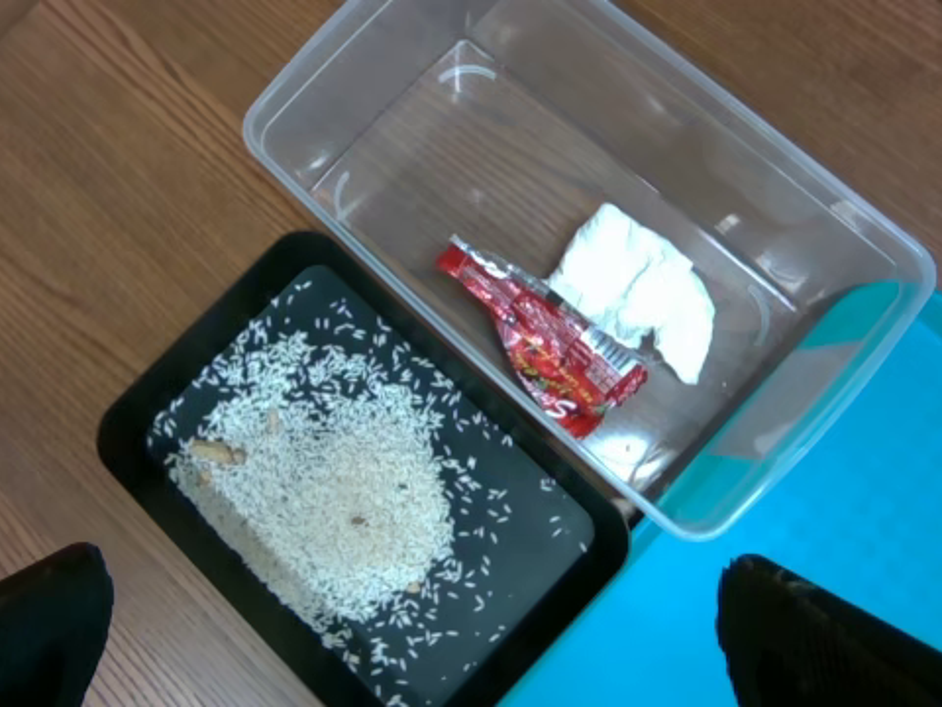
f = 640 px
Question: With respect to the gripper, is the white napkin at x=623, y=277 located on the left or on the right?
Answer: Right

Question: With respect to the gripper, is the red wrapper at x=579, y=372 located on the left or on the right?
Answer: Right

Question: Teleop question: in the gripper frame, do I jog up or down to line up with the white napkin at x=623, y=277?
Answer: Down

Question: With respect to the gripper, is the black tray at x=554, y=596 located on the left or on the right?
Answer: Right

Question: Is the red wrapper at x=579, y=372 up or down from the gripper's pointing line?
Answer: Down

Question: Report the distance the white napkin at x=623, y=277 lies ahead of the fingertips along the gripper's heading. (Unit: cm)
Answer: Around 28.4 centimeters

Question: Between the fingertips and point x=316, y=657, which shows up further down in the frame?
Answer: Point x=316, y=657

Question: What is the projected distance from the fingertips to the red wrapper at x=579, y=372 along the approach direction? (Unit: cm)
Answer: Around 25.1 centimeters

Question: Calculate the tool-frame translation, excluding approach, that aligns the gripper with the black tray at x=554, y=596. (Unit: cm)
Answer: Right by 8.1 centimeters, down by 22.3 centimeters

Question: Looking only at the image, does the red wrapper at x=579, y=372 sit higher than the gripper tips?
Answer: Yes

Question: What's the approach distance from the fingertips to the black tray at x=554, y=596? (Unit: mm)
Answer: Around 207 millimeters

